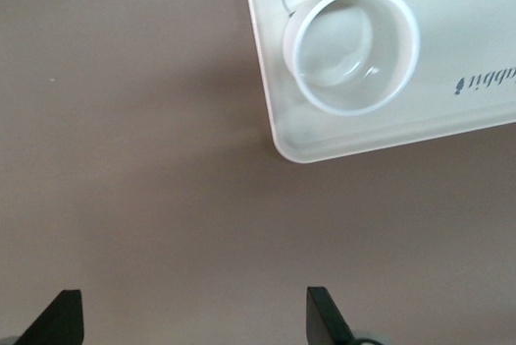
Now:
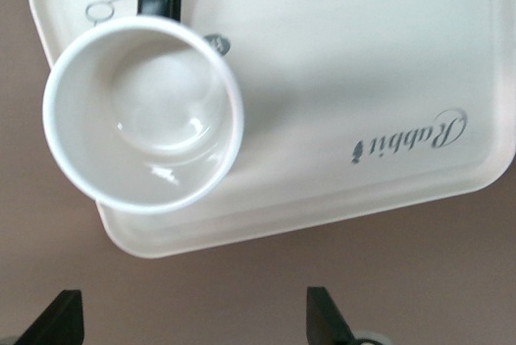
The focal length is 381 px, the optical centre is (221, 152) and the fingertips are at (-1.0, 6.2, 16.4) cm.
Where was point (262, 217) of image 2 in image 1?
[383, 135]
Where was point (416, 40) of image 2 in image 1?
[515, 0]
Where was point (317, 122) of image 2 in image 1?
[433, 63]
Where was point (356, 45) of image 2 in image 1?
[469, 4]
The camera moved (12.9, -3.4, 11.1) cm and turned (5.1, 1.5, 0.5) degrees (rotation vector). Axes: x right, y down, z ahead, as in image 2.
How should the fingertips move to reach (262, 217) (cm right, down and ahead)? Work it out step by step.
Match in image 1: (383, 135)
Lens distortion: small
Without the rotation = (383, 135) rotated by (-5.1, -1.5, -0.5) degrees = (371, 168)
Shift in x = 371 - 262 = 109 px
Pixels from centre = 371 - 221 = 150 px
Depth = (focal length * move right - pixels from centre * move ahead) / shift = (381 * 12.9 - 150 * 11.1) / 109 = (4914.9 - 1665) / 109 = 3249.9 / 109 = 29.8 cm
Right of the camera = (x - centre x) * depth / focal length = (262 - 221) * 29.8 / 381 = 3.2 cm
Down from the camera = (y - centre y) * depth / focal length = (217 - 152) * 29.8 / 381 = 5.1 cm
Offset = (right, down, depth) - fingertips = (3.2, 5.1, 29.8) - (-1.0, 6.2, 16.4) = (4.2, -1.1, 13.4) cm
Between the fingers? no
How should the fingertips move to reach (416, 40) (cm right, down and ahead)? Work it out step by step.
Match in image 1: (515, 0)
Lens distortion: small
Without the rotation = (515, 0) rotated by (-5.1, -1.5, -0.5) degrees = (490, 38)
Shift in x = 490 - 416 = 74 px
Pixels from centre = 490 - 221 = 269 px
Depth = (focal length * move right - pixels from centre * move ahead) / shift = (381 * 12.9 - 269 * 11.1) / 74 = (4914.9 - 2985.9) / 74 = 1929 / 74 = 26.1 cm
Right of the camera: about 13.5 cm
Down from the camera: about -7.8 cm
Offset = (right, down, depth) - fingertips = (13.5, -7.8, 26.1) - (-1.0, 6.2, 16.4) = (14.5, -14.0, 9.7) cm
Between the fingers? no
